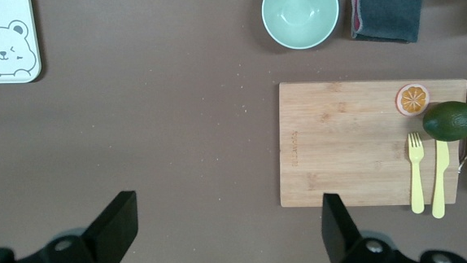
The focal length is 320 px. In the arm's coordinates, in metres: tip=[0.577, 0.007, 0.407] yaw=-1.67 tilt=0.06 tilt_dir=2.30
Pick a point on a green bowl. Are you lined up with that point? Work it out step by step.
Green bowl: pixel (301, 7)
Spot straight below the gripper: (253, 83)
Offset right in the picture: about 0.082 m
Offset up in the picture: about 0.131 m
Picture right, in the arm's axes = (cos(yaw), sin(yaw)) = (cos(-1.67), sin(-1.67)) = (-0.099, -0.995)
Picture up, in the arm's axes = (-sin(yaw), cos(yaw)) = (0.995, -0.099)
Move = offset right * picture right + offset up * picture up = 0.082 * (-0.099, -0.995) + 0.131 * (0.995, -0.099) = (0.122, -0.095) m
Target = tip + move = (0.577, 0.007) + (0.122, -0.095) = (0.699, -0.088) m
Distance to move = sqrt(0.122^2 + (-0.095)^2) = 0.155 m
Lined up (within 0.02 m)? 0.155 >= 0.02, so no
